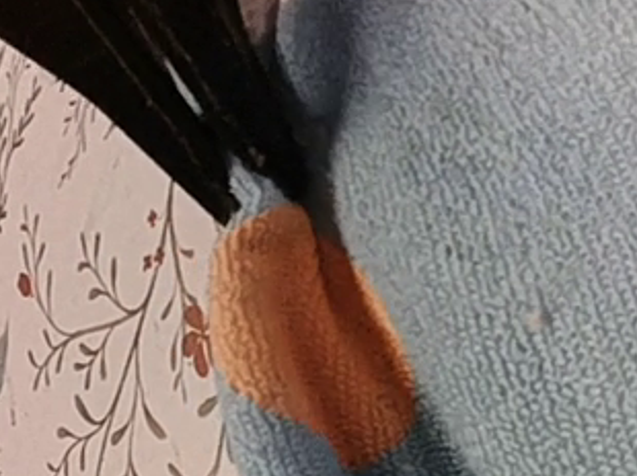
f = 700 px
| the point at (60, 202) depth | 0.20 m. |
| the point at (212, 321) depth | 0.10 m. |
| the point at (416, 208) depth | 0.10 m. |
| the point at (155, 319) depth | 0.16 m. |
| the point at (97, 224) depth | 0.18 m. |
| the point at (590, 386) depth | 0.08 m. |
